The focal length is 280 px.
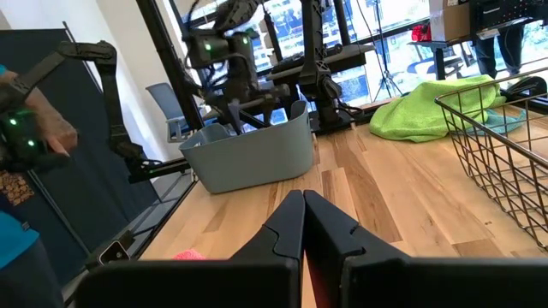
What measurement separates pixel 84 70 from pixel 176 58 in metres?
2.376

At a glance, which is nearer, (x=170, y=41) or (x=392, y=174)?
(x=392, y=174)

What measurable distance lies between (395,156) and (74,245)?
2.525 metres

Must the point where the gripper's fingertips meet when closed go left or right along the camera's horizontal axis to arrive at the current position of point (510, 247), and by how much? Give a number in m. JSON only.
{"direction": "right", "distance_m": 0.221}

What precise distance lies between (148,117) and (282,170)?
3422 mm

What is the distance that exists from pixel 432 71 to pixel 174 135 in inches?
125.35

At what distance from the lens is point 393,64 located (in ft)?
10.900

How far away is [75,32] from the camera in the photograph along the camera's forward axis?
2.568m

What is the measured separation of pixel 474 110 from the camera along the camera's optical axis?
1.740 ft

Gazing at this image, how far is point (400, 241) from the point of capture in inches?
12.89

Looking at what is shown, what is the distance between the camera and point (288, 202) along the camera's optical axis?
92 millimetres

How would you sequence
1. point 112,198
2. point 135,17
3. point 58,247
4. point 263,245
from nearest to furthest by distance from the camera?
1. point 263,245
2. point 58,247
3. point 112,198
4. point 135,17

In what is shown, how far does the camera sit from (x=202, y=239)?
0.461 m

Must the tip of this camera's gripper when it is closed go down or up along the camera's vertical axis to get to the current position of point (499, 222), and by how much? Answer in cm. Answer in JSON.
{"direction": "down", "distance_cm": 5.7}

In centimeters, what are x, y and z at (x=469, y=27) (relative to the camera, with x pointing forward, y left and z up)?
(203.2, -140.2, 93.5)

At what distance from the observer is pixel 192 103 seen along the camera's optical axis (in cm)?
76.4

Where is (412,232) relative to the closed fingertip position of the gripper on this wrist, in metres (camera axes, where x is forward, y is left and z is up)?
(0.225, -0.150, -0.076)

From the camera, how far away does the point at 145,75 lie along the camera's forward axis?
130.01 inches

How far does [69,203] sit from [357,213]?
8.178 ft

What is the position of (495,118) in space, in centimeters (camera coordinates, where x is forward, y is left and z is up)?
(51.8, -40.6, 6.8)

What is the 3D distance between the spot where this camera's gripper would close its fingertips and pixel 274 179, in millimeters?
451

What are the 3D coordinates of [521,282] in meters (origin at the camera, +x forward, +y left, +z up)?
(0.035, -0.031, -0.016)

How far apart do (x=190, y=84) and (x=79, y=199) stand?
6.909ft

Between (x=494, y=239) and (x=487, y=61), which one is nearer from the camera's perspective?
(x=494, y=239)

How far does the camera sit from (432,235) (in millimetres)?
321

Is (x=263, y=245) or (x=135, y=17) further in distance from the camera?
(x=135, y=17)

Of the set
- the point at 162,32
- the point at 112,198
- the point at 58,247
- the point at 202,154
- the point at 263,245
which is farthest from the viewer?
the point at 112,198
